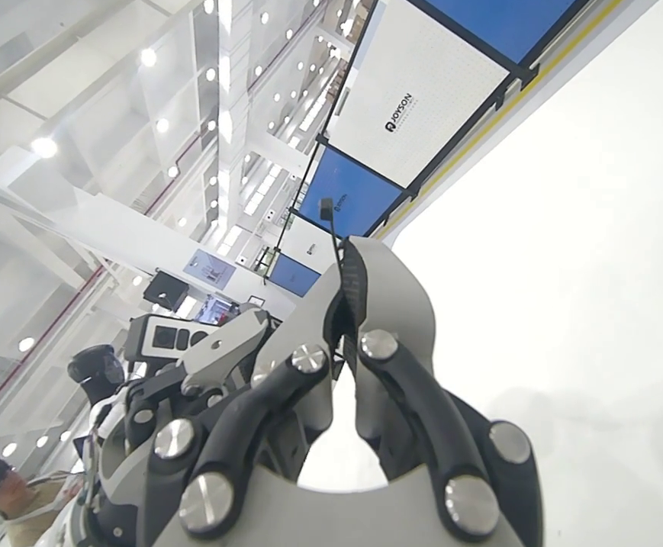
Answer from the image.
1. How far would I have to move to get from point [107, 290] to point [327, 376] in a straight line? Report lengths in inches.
I get 263.2 in.
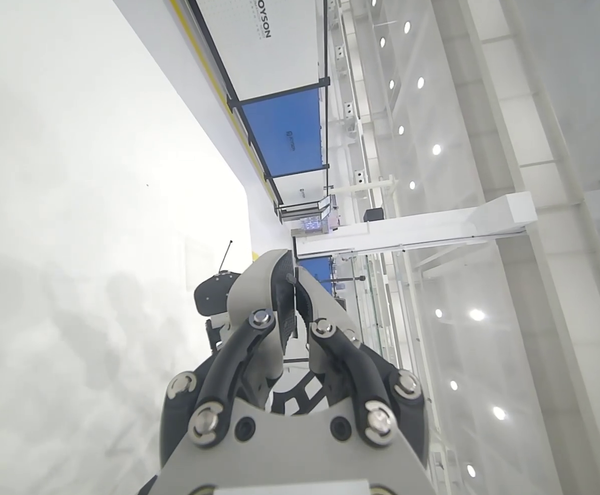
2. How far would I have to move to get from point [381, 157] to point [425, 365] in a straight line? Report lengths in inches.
I get 175.5 in.
